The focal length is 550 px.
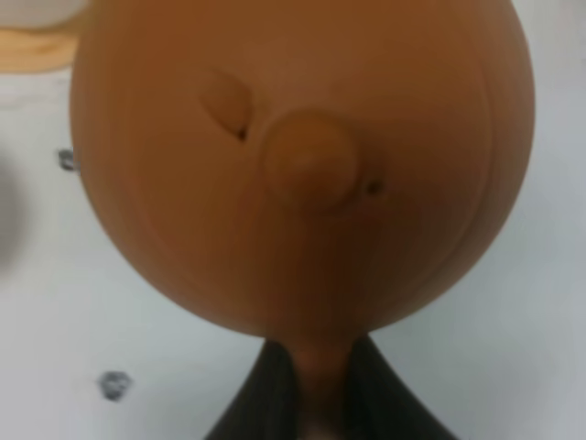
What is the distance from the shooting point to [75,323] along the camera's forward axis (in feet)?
0.600

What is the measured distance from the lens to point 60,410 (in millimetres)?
180

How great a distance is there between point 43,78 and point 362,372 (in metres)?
0.147

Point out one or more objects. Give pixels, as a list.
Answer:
- lid knob (310, 169)

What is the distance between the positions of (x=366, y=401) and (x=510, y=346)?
19.3cm

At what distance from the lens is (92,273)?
0.186 meters

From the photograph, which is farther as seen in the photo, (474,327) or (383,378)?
(474,327)

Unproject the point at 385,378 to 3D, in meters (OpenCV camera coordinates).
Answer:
(0.016, 0.027, 0.096)

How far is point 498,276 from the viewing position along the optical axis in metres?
0.257

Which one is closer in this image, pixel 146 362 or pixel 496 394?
pixel 146 362

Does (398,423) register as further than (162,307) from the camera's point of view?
No

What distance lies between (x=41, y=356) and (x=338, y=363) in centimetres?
11.6

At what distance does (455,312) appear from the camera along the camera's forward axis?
0.806 feet

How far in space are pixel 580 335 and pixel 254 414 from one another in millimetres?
243

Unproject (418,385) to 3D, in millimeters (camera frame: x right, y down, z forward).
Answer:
(54, 69, 236)

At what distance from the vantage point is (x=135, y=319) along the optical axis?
190 mm

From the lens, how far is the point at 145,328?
7.55 inches

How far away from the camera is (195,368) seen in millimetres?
198
